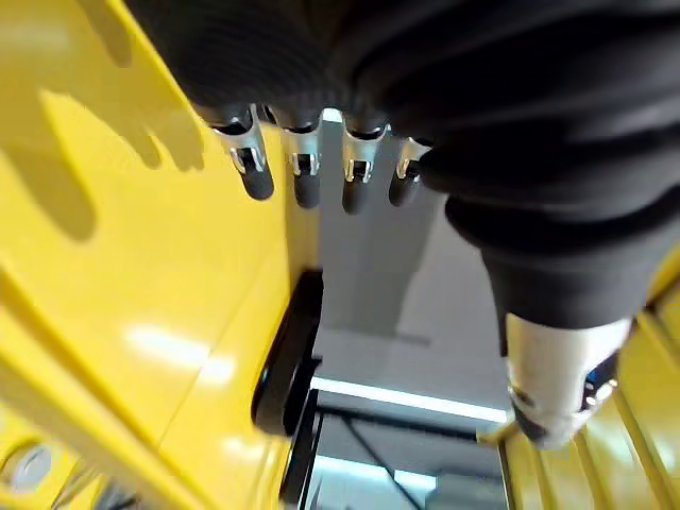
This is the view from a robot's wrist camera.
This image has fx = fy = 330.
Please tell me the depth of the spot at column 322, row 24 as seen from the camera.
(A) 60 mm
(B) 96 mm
(A)
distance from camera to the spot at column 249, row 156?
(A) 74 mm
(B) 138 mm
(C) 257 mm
(B)
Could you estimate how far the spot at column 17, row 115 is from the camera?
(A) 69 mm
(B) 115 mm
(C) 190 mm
(B)
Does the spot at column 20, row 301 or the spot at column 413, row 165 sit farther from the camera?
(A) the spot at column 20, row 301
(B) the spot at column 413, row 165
(B)
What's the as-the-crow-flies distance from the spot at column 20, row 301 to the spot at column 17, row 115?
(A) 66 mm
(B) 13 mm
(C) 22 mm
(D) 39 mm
(A)
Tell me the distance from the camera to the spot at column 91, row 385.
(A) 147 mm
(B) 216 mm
(A)
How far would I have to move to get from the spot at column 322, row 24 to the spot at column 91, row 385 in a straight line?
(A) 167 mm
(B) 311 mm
(A)
